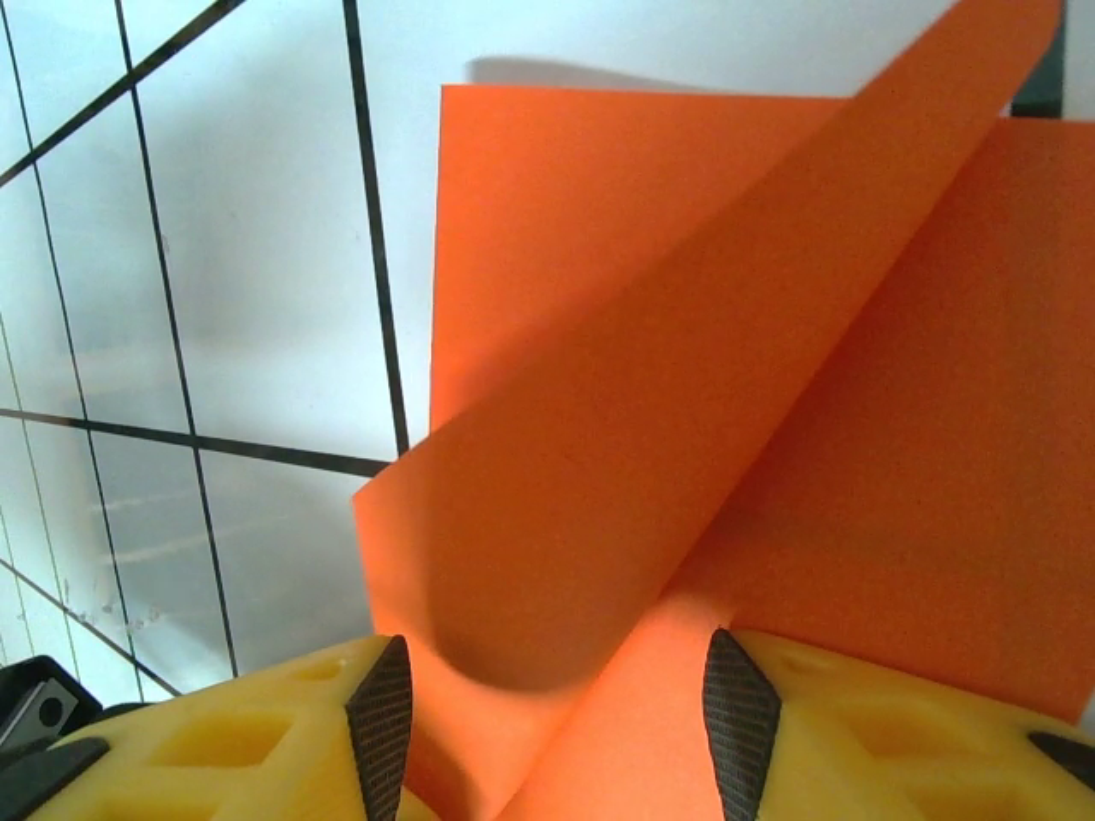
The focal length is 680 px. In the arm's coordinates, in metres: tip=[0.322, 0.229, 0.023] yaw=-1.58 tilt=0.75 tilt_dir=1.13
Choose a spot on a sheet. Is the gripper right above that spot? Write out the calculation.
Sheet: at (685, 377)
Going straight down, the gripper lands at: (561, 667)
Gap right in the picture ≈ 0.017 m
Gap up in the picture ≈ 0.041 m
Picture right, in the arm's axes = (cos(yaw), sin(yaw)) = (cos(-1.58), sin(-1.58)) = (-0.009, -1.000)
Picture up, in the arm's axes = (-sin(yaw), cos(yaw)) = (1.000, -0.009)
Move = gap right * picture right + gap up * picture up = 0.017 * (-0.009, -1.000) + 0.041 * (1.000, -0.009) = (0.041, -0.017) m
Target = tip + move = (0.322, 0.229) + (0.041, -0.017) = (0.363, 0.212) m
Length of the move = sqrt(0.041^2 + (-0.017)^2) = 0.044 m
Lined up (within 0.02 m)? 0.044 >= 0.02, so no
